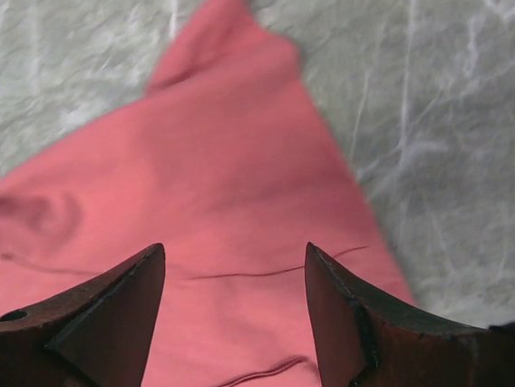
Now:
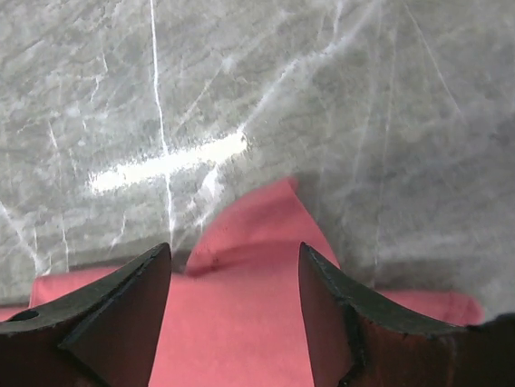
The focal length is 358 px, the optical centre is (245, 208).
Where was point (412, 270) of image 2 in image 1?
out of view
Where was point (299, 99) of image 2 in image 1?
hidden
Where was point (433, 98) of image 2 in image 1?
[434, 261]
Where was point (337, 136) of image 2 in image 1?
hidden
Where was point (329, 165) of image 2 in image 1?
hidden
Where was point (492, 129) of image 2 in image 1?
[481, 290]
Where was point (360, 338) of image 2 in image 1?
on the gripper
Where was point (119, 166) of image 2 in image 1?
hidden
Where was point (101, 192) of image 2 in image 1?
hidden
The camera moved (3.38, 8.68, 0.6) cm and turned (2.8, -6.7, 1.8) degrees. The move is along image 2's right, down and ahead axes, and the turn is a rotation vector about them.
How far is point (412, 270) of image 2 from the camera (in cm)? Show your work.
Match in image 1: out of view, so can't triangulate
Estimated depth ≈ 19.0 cm
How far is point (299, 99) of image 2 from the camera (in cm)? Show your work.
Match in image 1: hidden, so can't triangulate
Estimated depth ≈ 18.4 cm
